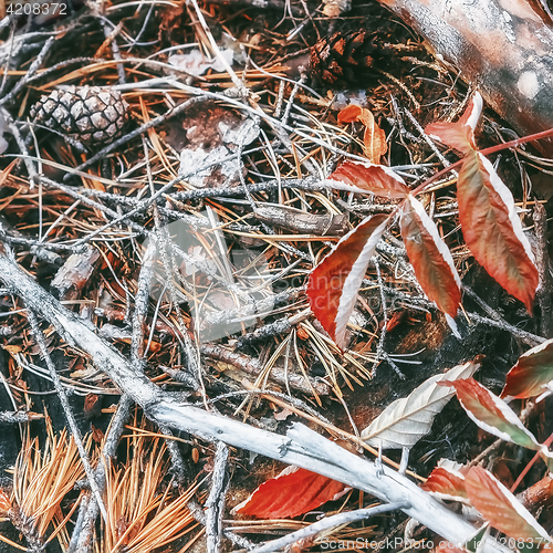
Check whether the distance from the camera to the bare twig seen at (66, 411) exceeds 180 mm. Yes or no? yes
At what distance from the camera does point (48, 272) appear? (in mm) Just the number. 321
the depth at the red leaf seen at (494, 228)? (in mm) Just the number. 222
Quick one: depth of point (165, 454)? (in mm) Just the number. 297
Find the distance between the red leaf seen at (494, 228) and the bare twig seen at (66, 411). (in mm) Just the number. 217
Is point (441, 425) more than 120 mm from where the picture was taken? Yes or no? yes
How far back from the lens is point (273, 390)? (in mm) Just the number. 295
Estimate the true distance between point (441, 425) and point (48, 272). (in mm) Just the number. 227
